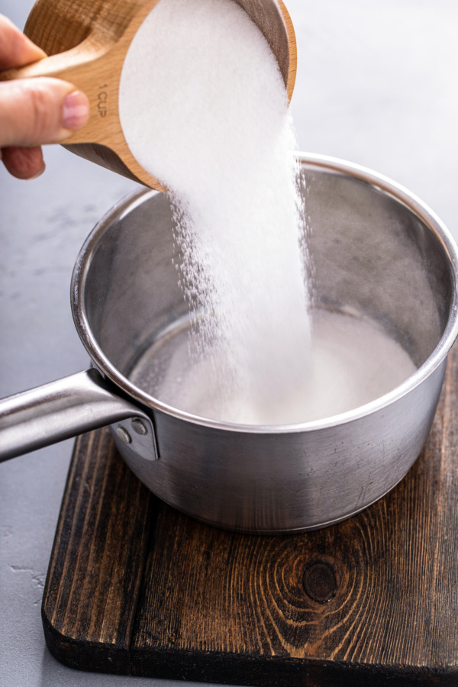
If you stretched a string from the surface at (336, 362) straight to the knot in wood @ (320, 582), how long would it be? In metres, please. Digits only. 0.119
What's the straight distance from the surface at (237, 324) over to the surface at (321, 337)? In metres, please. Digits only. 0.053
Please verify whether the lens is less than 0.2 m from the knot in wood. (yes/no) No
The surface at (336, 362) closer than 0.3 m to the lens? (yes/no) No
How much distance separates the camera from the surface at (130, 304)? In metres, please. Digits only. 0.529
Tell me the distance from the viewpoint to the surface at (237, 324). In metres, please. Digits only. 0.504
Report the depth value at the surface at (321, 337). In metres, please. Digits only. 0.539
